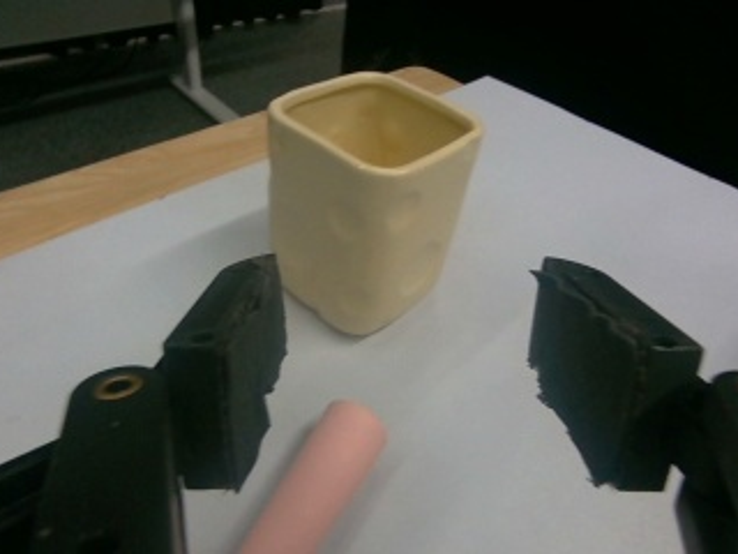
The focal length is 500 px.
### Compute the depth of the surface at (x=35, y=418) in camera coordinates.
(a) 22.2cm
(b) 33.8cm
(a) 22.2cm

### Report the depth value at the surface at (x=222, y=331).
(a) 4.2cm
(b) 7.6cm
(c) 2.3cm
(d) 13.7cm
(b) 7.6cm

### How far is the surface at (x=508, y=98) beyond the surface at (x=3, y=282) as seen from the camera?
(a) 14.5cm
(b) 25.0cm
(b) 25.0cm

